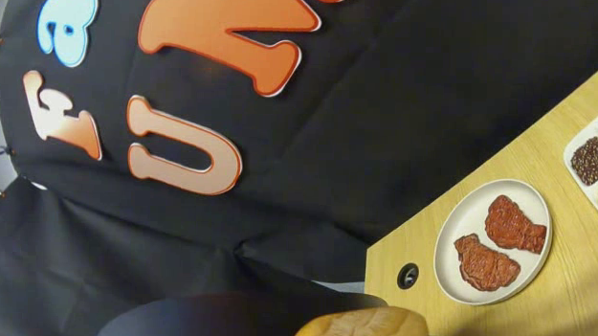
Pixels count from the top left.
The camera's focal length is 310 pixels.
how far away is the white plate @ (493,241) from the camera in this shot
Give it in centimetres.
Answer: around 38.3 centimetres
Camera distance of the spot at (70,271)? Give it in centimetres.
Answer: around 71.0 centimetres
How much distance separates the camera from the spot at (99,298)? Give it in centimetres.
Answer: around 69.8 centimetres
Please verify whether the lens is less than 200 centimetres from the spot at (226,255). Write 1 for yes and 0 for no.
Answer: 1
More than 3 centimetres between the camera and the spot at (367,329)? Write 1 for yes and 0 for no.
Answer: 1
